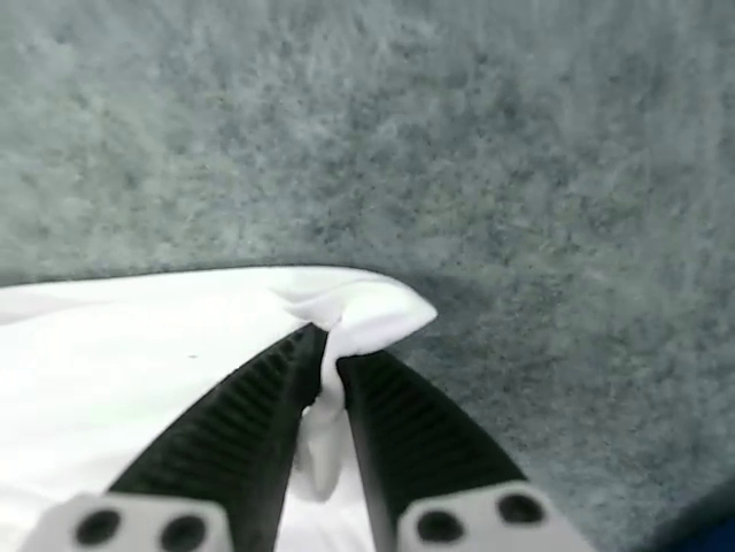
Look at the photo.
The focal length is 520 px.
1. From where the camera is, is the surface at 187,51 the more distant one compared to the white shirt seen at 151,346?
No
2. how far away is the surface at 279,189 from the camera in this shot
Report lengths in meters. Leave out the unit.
0.102
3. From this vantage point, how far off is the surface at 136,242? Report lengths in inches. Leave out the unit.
4.2
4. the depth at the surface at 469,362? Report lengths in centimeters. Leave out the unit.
12.1
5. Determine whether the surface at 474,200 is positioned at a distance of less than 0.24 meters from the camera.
Yes
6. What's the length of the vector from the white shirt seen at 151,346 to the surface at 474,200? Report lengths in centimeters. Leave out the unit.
7.7
